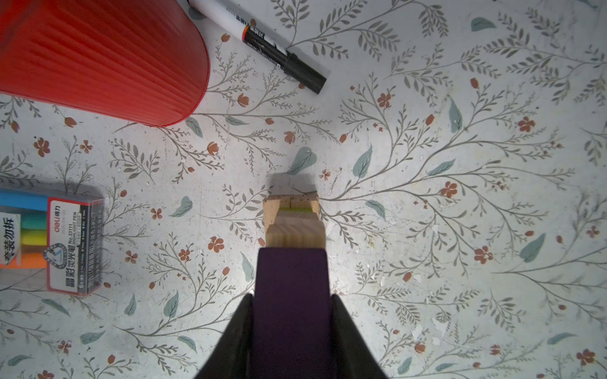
how far away is the matte purple block seen at 292,275 from the camera in this shot
(Unit: centimetres) Use a full sentence.
Answer:
The matte purple block seen at 292,275 appears at a camera distance of 8.3 cm.
Which is the more distant of the surface at 254,16 and the surface at 283,285? Use a full sentence.
Answer:
Of the surface at 254,16 and the surface at 283,285, the one farther from the camera is the surface at 254,16.
How far off is the surface at 224,312 from whoever took this picture, in centimetres? Use a full sentence.
Answer:
The z-distance from the camera to the surface at 224,312 is 23.4 cm.
Tell me the distance from the viewpoint to the surface at 334,172. (Unit: centimetres) Use a full sentence.
Answer:
Along the camera's viewing axis, the surface at 334,172 is 21.4 cm out.
